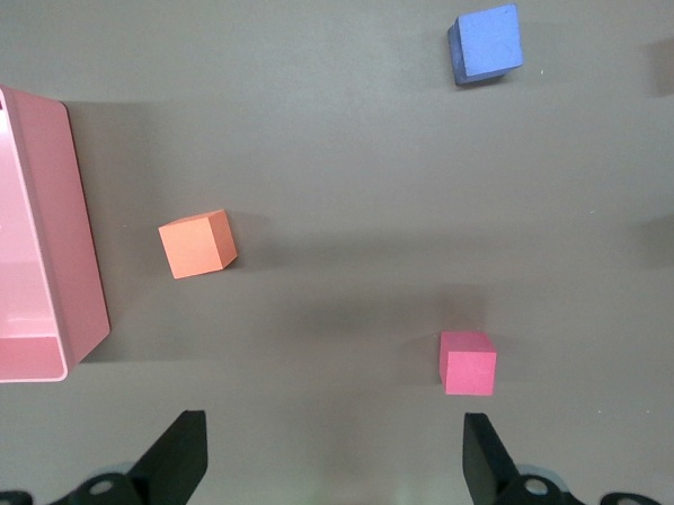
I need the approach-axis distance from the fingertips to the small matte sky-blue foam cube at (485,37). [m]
Close to 0.294 meters.
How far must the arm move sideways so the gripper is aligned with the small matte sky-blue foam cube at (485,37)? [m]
Roughly 0.131 meters to the right for the small matte sky-blue foam cube at (485,37).
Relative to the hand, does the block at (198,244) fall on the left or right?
Easy: left.
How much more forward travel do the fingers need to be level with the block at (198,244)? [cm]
33.5 centimeters along the approach axis.
